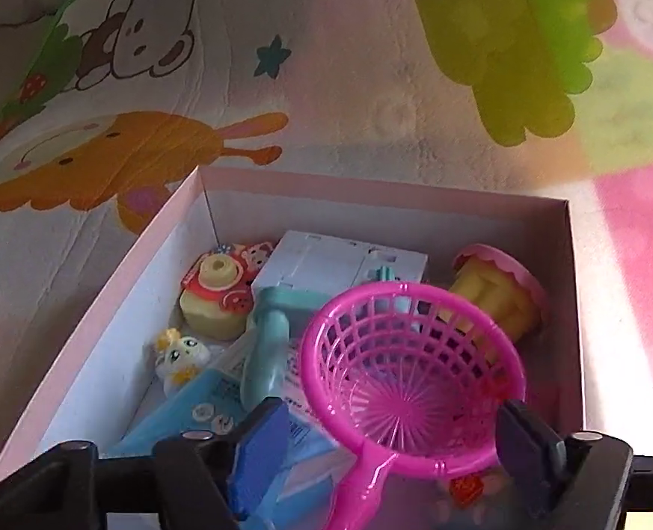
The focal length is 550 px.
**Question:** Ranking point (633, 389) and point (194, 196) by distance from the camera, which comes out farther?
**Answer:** In terms of distance to the camera, between point (633, 389) and point (194, 196) the larger belongs to point (194, 196).

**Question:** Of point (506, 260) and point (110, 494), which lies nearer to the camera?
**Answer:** Looking at point (506, 260) and point (110, 494), what sits nearer the lens is point (110, 494).

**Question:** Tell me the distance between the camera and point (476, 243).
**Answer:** The image puts point (476, 243) at a depth of 27.2 cm.

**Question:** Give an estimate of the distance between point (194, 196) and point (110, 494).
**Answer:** Point (194, 196) and point (110, 494) are 22.8 cm apart.

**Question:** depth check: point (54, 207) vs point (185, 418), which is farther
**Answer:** Between point (54, 207) and point (185, 418), the more distant from the lens is point (54, 207).

